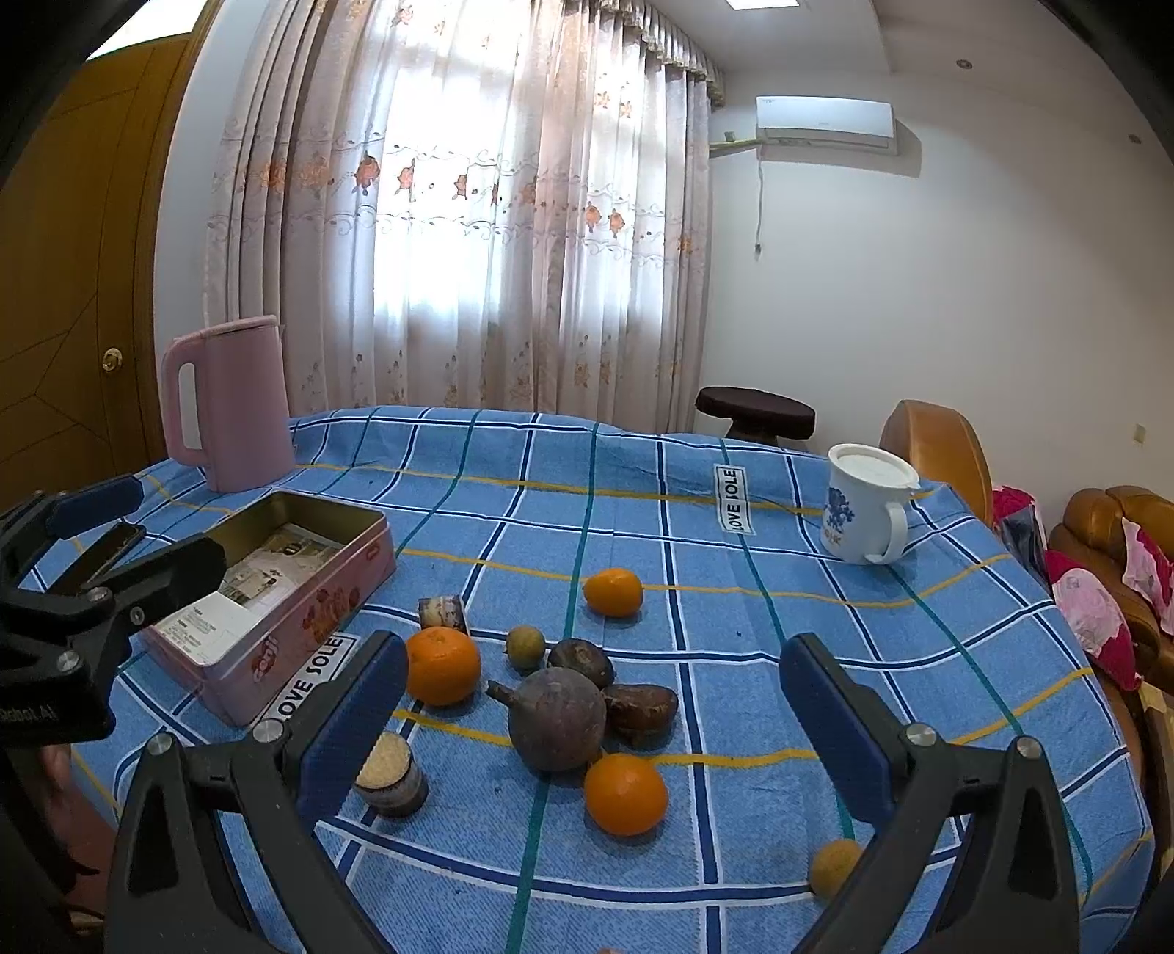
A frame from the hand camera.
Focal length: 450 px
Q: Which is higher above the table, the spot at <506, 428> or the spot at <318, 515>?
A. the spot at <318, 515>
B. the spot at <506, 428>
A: B
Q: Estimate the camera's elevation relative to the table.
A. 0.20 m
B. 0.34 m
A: A
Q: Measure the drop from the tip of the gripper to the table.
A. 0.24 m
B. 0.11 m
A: B
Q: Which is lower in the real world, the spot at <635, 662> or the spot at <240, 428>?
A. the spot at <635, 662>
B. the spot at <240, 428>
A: A
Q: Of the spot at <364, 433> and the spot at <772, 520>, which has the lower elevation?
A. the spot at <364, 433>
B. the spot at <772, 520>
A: B
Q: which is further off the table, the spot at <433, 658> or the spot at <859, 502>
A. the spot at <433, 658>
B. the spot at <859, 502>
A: B
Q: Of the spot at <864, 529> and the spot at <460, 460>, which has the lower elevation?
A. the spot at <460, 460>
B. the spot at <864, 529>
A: A
